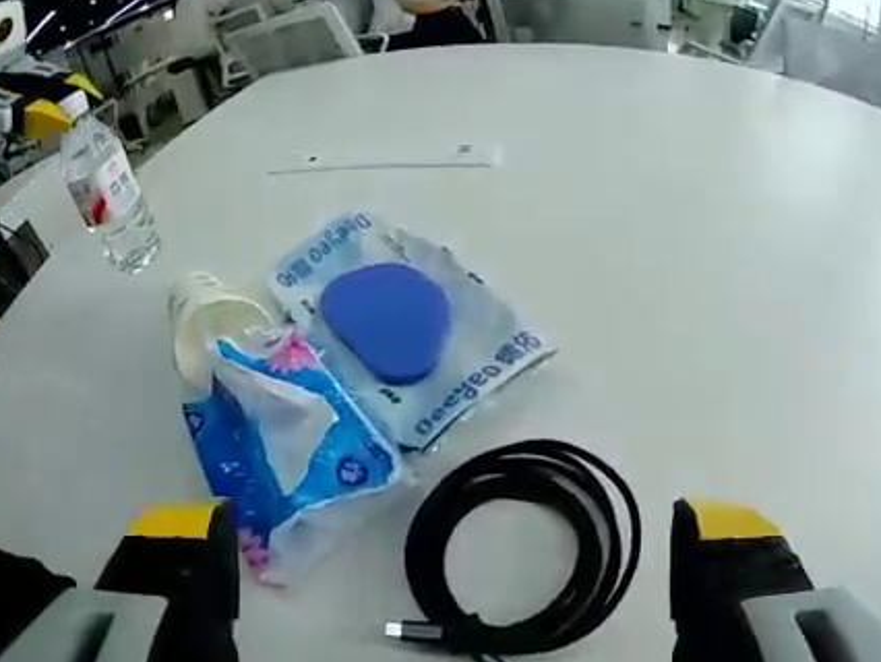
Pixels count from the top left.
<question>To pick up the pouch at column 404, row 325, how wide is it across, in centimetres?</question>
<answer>approx. 7.5 cm</answer>
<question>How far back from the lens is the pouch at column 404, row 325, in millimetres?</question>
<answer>approx. 289 mm</answer>
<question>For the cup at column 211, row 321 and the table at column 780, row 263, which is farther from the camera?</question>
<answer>the table</answer>
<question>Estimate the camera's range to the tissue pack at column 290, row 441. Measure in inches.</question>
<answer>approx. 7.4 in</answer>
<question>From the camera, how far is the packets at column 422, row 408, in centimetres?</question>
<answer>approx. 24.7 cm</answer>
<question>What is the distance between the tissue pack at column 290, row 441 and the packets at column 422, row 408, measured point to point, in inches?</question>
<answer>approx. 3.3 in</answer>
